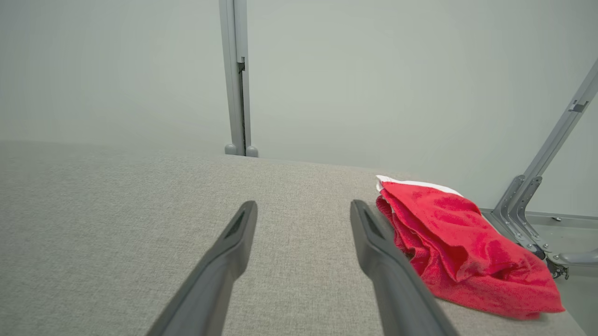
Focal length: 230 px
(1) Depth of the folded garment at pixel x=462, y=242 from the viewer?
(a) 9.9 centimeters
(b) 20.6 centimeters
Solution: b
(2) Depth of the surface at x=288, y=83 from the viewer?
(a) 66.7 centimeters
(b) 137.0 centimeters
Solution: a
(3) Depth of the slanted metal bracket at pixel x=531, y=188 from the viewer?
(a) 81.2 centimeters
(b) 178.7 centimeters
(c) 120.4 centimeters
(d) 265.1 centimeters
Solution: a
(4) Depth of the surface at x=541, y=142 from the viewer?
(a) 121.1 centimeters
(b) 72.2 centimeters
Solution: b
